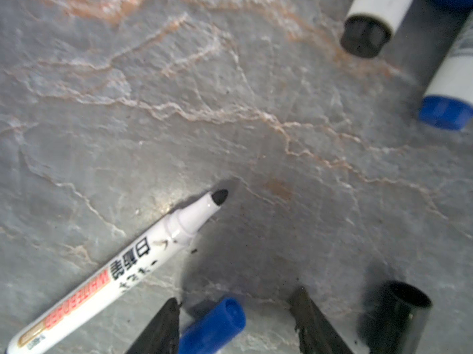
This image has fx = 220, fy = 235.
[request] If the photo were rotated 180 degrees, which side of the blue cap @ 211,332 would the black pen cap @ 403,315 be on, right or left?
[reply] left
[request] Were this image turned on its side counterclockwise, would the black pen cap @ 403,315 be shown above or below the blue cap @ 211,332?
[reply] above
